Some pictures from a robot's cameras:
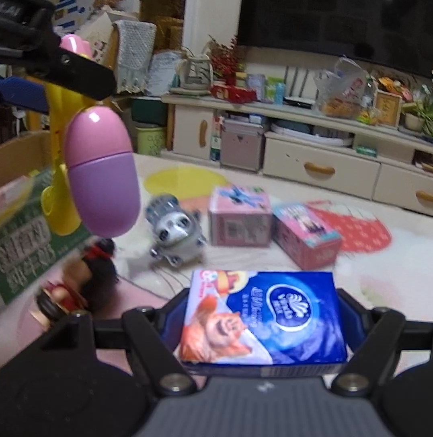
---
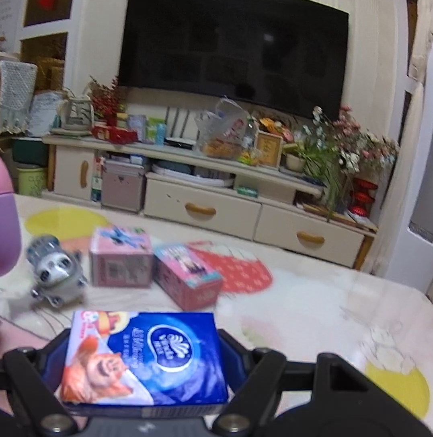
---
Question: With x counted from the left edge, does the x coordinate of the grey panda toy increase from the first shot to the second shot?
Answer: No

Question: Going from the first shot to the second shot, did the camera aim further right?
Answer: Yes

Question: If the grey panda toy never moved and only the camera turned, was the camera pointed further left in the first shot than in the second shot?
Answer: Yes

